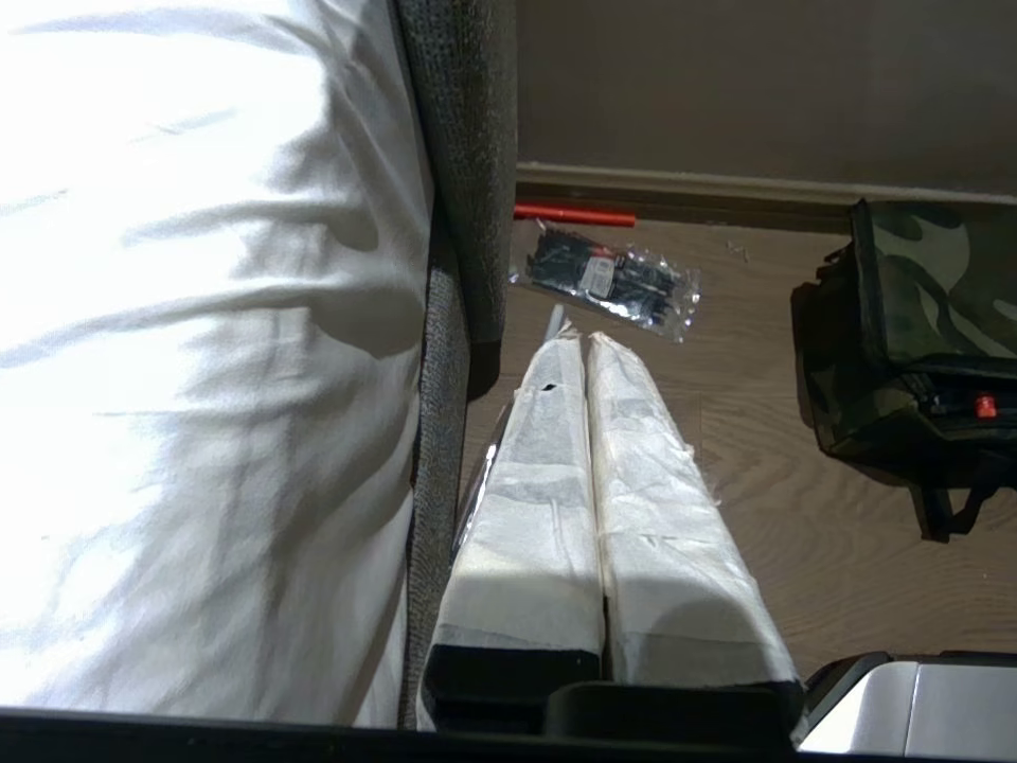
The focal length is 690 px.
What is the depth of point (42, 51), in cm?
20.4
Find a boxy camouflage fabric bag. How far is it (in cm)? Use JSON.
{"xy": [1014, 274], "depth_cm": 64.7}
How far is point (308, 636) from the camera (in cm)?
24.8
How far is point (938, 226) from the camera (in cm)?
66.1
